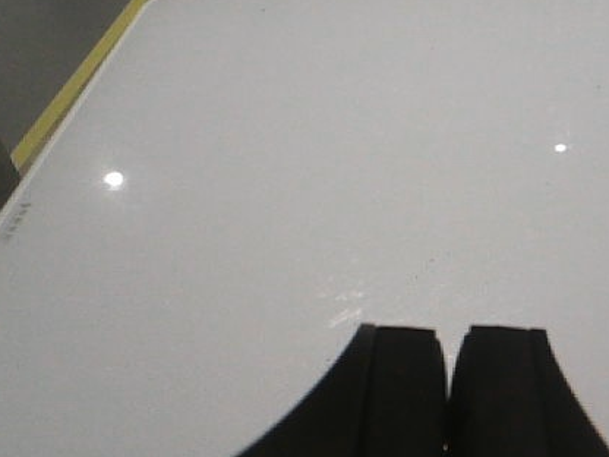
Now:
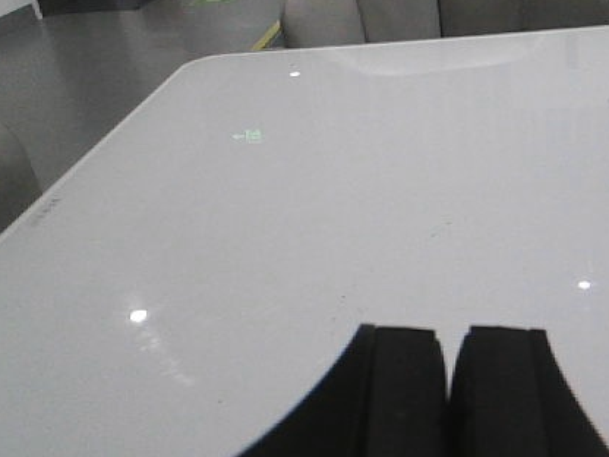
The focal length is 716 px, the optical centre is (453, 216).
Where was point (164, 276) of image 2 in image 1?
[151, 315]
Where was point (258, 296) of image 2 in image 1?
[247, 348]
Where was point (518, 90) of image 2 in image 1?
[506, 61]
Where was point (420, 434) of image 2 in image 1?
on the gripper
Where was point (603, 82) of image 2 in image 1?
[595, 56]
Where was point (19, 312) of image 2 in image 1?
[9, 359]
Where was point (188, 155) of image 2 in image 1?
[161, 142]
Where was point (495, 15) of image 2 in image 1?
out of view
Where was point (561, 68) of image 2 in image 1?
[551, 30]
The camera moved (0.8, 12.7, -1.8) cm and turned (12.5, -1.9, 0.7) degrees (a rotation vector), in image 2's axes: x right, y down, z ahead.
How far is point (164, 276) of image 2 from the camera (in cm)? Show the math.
In image 1: (151, 315)
Lens distortion: small
Without the rotation = (151, 315) rotated by (-12.5, 1.9, -0.7) degrees = (165, 483)
Parallax in y = 483 - 276 = 207 px
Pixels from centre = 483 - 216 = 267 px
Depth = (focal length * move down - pixels from centre * move ahead) / parallax = (716 * 12.7 - 267 * (-1.8)) / 207 = (9093.2 - (-480.6)) / 207 = 9573.8 / 207 = 46.3 cm
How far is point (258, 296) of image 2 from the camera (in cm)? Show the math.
In image 1: (247, 348)
Lens distortion: small
Without the rotation = (247, 348) rotated by (-12.5, 1.9, -0.7) degrees = (262, 520)
Parallax in y = 520 - 296 = 224 px
Pixels from centre = 520 - 216 = 304 px
Depth = (focal length * move down - pixels from centre * move ahead) / parallax = (716 * 12.7 - 304 * (-1.8)) / 224 = (9093.2 - (-547.2)) / 224 = 9640.4 / 224 = 43.0 cm
